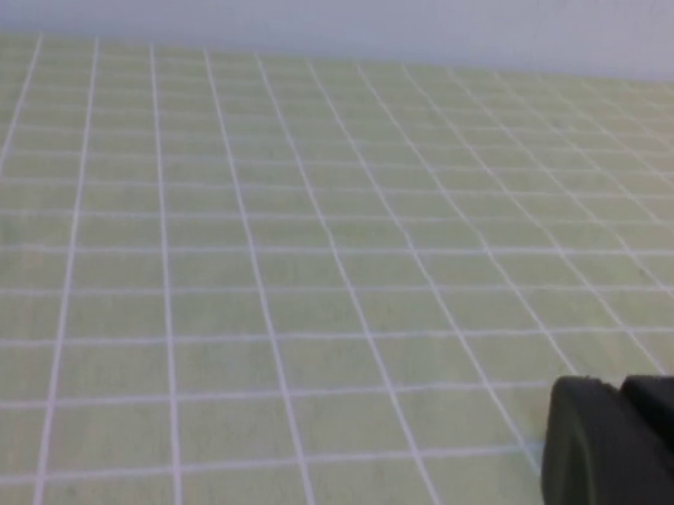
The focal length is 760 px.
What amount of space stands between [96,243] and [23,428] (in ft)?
0.461

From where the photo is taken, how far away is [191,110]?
59.0cm

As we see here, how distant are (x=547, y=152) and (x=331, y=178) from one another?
0.645 feet

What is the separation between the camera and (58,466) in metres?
0.278

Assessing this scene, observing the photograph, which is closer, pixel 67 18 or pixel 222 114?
pixel 222 114

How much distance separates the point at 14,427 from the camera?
0.957ft

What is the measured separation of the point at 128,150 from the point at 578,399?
0.456 m

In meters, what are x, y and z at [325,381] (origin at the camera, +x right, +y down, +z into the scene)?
(-0.005, 0.058, 0.339)

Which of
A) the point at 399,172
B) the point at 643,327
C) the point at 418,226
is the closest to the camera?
the point at 643,327

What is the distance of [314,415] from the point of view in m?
0.319

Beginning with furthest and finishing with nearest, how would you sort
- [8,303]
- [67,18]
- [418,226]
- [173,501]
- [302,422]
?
[67,18], [418,226], [8,303], [302,422], [173,501]

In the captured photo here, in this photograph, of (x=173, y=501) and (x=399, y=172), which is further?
(x=399, y=172)

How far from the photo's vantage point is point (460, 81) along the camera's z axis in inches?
29.14

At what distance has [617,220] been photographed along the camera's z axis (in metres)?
0.523

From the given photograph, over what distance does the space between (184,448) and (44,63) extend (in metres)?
0.448

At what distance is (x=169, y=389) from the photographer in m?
0.321

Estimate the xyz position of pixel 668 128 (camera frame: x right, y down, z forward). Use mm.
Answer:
(296, -111, 699)

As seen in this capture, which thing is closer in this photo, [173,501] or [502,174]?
[173,501]

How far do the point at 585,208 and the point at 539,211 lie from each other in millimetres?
37

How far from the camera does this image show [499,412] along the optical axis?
338mm

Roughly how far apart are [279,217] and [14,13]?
391 millimetres

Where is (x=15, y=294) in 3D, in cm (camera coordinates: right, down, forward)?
(-15.4, 2.0, 36.4)

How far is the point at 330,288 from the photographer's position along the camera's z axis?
0.404 m
